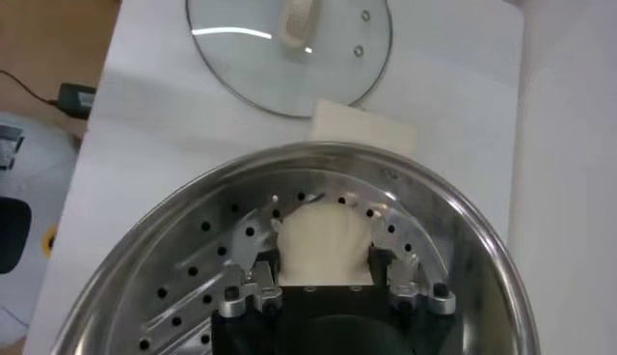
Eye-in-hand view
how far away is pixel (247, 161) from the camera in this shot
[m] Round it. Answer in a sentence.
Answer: From where the picture was taken, pixel (247, 161) is about 0.19 metres away.
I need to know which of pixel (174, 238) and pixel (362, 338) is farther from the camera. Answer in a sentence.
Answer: When pixel (174, 238) and pixel (362, 338) are compared by camera distance, the farther is pixel (174, 238).
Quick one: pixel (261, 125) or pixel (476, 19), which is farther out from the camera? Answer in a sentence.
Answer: Of pixel (476, 19) and pixel (261, 125), the more remote from the camera is pixel (476, 19).
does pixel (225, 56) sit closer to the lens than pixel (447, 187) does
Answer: No
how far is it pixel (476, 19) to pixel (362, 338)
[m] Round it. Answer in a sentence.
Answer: The Euclidean distance from pixel (476, 19) to pixel (362, 338) measures 0.56 metres.
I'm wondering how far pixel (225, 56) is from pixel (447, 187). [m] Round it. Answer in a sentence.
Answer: The Euclidean distance from pixel (447, 187) to pixel (225, 56) measures 0.32 metres.
